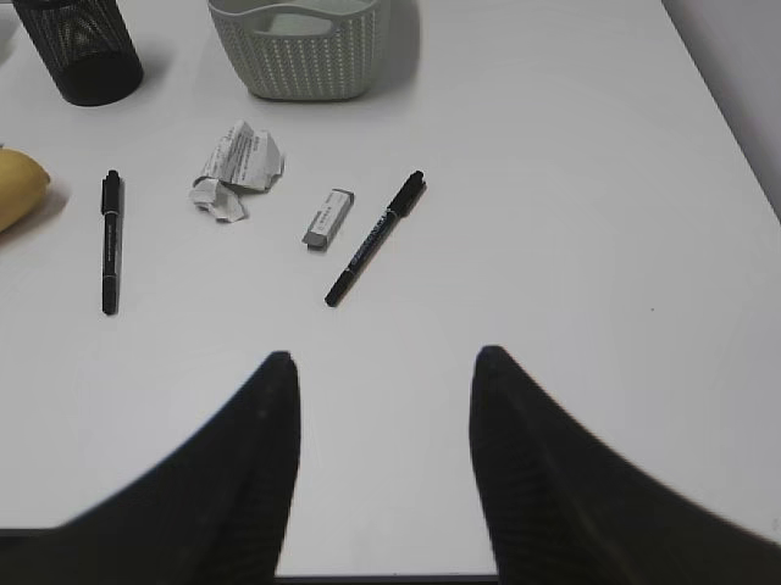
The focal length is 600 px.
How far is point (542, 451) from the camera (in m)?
0.081
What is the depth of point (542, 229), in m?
0.440
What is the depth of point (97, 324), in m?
0.401
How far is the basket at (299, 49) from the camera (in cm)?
50.1
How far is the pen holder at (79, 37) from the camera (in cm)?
49.8
